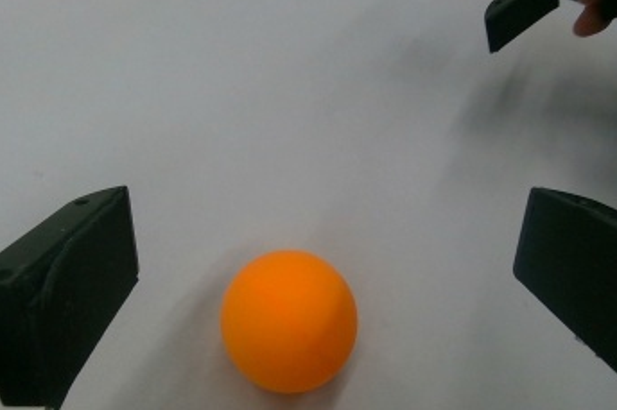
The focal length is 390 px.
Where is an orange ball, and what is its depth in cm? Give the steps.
Location: (289, 308)
Endpoints: (221, 322), (356, 322)
Apparent size = 356 - 221 = 135 px
Actual size ~ 3.7 cm
Distance from the camera = focal length * actual size / apparent size = 390 * 3.7 / 135 = 10.7 cm
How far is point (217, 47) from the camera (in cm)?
22.8
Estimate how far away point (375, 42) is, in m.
0.26
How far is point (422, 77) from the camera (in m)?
0.24
